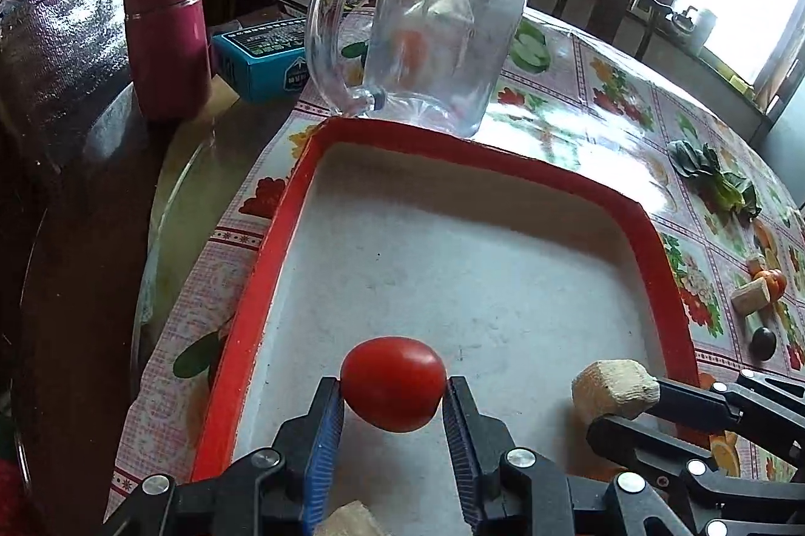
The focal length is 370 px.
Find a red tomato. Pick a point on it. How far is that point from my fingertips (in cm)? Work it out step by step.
Where the fingertips would meet: at (390, 388), depth ≈ 13.1 cm
Red tomato: at (394, 392), depth ≈ 10.7 cm
Forward = object depth - fingertip depth = 10.7 - 13.1 = -2.4 cm
Right of the fingertips ≈ 0.1 cm
Down from the fingertips ≈ -0.5 cm
Total distance = sqrt(forward^2 + right^2 + down^2) = sqrt((-2.4)^2 + 0.1^2 + (-0.5)^2) = 2.5 cm
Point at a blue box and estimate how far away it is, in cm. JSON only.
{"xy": [262, 57], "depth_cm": 20.8}
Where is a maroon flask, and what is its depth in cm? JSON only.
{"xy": [168, 42], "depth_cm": 20.1}
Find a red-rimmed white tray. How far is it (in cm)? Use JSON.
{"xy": [471, 257], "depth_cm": 18.3}
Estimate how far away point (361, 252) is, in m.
0.172
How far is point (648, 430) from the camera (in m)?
0.105
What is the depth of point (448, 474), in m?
0.127
